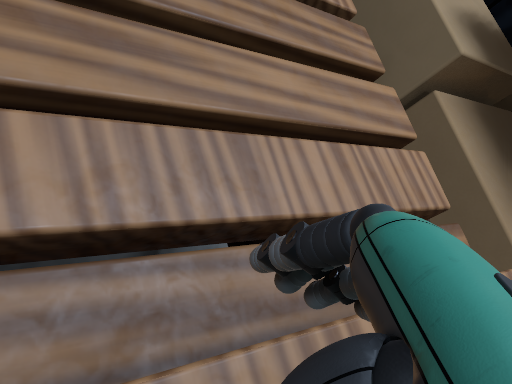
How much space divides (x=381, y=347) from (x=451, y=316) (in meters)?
0.017

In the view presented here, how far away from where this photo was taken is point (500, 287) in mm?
99

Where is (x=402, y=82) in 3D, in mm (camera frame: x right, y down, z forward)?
(593, -443, 1857)

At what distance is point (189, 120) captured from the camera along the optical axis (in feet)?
2.143

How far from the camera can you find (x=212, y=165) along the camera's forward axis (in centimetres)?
59.7

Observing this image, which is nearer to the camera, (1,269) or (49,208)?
(49,208)

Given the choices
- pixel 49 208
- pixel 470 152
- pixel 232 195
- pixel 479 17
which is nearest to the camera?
pixel 49 208

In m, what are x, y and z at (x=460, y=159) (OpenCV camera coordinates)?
(0.749, -0.119, 1.680)

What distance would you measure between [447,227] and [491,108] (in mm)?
1418

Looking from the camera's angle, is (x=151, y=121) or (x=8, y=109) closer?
(x=8, y=109)

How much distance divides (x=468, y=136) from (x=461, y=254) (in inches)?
71.12

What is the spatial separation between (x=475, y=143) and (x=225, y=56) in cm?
135.3

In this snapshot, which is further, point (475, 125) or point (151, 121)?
point (475, 125)

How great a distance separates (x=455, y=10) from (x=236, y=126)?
5.130ft

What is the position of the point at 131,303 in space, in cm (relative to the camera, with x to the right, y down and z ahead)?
(-12.1, 10.9, 44.8)

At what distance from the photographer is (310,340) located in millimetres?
483

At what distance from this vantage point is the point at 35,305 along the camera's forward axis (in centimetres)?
39.6

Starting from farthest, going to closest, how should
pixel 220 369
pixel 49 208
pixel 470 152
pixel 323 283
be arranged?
pixel 470 152 > pixel 49 208 > pixel 220 369 > pixel 323 283

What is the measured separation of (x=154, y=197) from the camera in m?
0.520

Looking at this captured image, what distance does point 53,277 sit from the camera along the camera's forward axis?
0.415m

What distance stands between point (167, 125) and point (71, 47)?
0.470 feet

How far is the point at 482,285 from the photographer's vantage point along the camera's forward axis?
97 millimetres

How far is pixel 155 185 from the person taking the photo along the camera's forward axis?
20.81 inches
